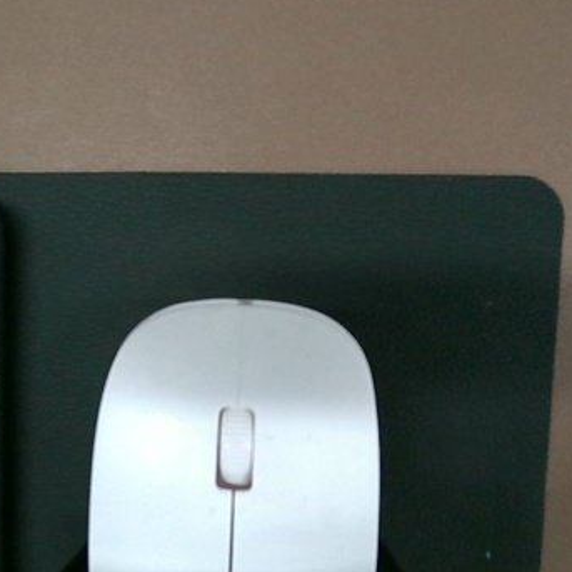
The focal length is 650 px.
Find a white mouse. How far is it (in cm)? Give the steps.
Location: (235, 469)
Edge pixels: (90, 517), (377, 517)
Span in the image = 377 - 90 = 287 px
True span ≈ 5.3 cm
Depth = focal length · true span / span in the image = 650 · 5.3 / 287 = 12.0 cm
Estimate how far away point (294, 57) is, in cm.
16.9
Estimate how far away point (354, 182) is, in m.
0.171
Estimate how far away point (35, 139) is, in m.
0.173
